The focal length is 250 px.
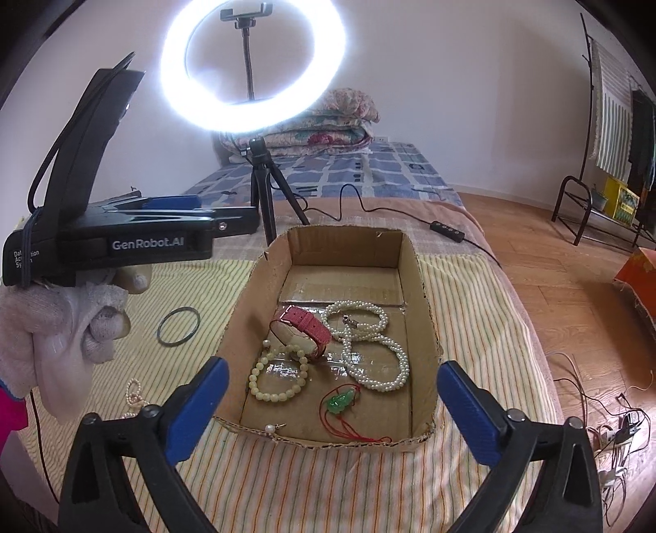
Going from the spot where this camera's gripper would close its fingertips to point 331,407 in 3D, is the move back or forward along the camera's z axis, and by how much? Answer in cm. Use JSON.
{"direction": "forward", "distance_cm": 7.3}

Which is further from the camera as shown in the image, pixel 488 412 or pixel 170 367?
pixel 170 367

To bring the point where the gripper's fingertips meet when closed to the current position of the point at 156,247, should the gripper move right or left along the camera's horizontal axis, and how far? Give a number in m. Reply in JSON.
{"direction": "left", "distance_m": 0.083}

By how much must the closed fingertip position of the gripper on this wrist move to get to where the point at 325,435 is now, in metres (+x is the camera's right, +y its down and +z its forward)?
(-0.005, 0.090, 0.059)

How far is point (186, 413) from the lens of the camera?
6.6 cm

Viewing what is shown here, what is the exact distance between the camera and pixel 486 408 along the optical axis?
0.067 meters

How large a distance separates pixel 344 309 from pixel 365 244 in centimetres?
10.0

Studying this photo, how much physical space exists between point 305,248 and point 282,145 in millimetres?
928

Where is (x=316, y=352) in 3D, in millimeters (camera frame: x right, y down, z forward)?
(-13, 65, 241)

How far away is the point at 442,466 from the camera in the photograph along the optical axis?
158 mm

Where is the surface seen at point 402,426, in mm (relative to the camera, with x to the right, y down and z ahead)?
(62, 121, 186)

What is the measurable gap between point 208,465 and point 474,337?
0.308 m

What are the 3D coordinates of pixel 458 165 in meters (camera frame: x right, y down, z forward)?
(0.856, -0.804, 1.390)

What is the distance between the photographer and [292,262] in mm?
368

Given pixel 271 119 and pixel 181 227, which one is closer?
pixel 181 227

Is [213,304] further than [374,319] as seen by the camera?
Yes

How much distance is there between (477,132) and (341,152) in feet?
3.228

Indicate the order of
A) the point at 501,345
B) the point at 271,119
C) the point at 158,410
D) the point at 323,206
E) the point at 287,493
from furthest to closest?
the point at 323,206 → the point at 271,119 → the point at 501,345 → the point at 287,493 → the point at 158,410

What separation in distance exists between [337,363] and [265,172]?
0.299 m

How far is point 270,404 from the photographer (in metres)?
0.211

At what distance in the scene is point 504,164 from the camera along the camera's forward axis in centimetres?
127.6

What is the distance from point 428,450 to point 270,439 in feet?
0.441

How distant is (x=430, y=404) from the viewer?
0.522 feet

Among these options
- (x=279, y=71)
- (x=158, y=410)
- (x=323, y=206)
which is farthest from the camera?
(x=279, y=71)

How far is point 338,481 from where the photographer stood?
0.158 metres

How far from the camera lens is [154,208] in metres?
0.168

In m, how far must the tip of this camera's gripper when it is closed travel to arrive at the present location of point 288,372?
0.126
